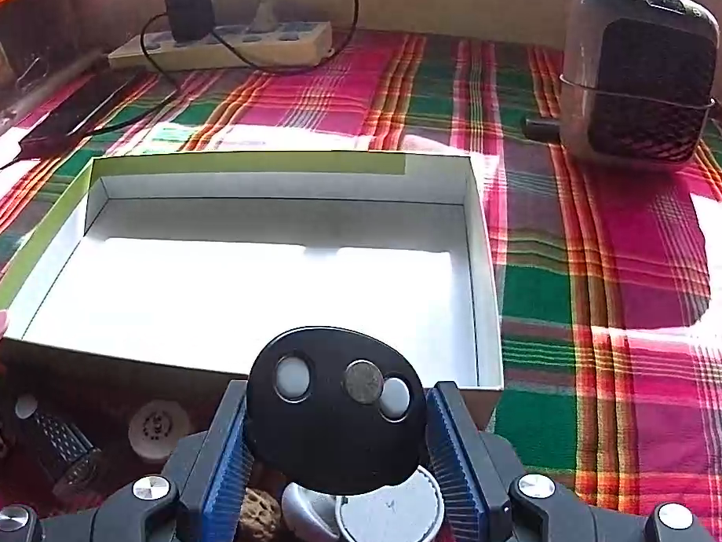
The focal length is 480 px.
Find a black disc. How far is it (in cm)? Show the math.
Pixel: (333, 443)
Endpoints: (246, 403), (424, 419)
Size in the image = √((424 − 246)² + (419 − 403)²) = 179 px
Actual size ≈ 4.1 cm
Distance from the camera = focal length × actual size / size in the image = 480 × 4.1 / 179 = 11.0 cm
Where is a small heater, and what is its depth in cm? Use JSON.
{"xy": [639, 60], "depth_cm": 24.0}
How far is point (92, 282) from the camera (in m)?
0.255
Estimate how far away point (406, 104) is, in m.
0.383
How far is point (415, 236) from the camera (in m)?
0.263
